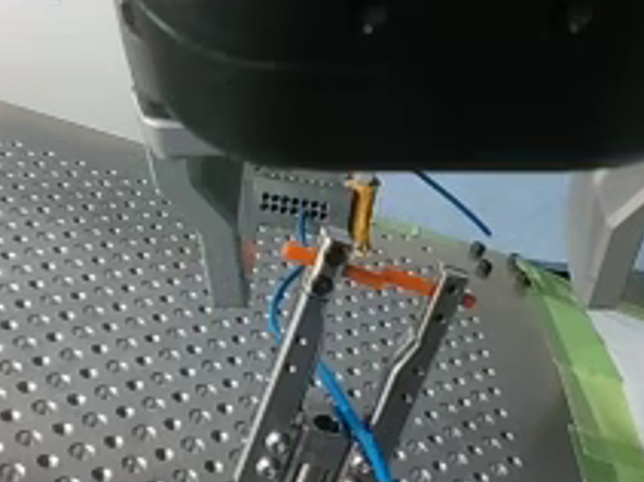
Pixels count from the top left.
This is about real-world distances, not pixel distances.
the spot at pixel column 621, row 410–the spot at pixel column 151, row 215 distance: 29.6 cm
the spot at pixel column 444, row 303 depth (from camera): 18.8 cm
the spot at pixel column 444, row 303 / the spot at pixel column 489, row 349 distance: 35.9 cm
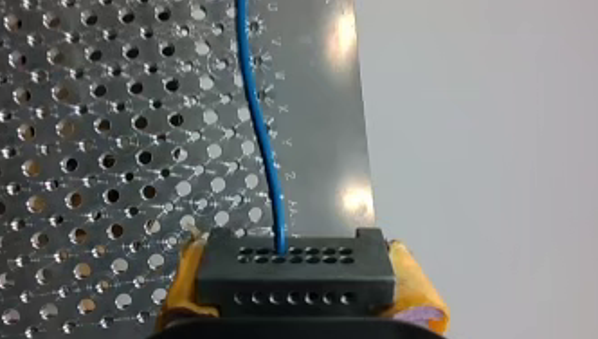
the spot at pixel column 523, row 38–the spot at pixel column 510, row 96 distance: 3.9 cm
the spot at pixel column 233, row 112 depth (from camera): 31.6 cm
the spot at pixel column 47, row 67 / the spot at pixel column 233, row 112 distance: 10.4 cm
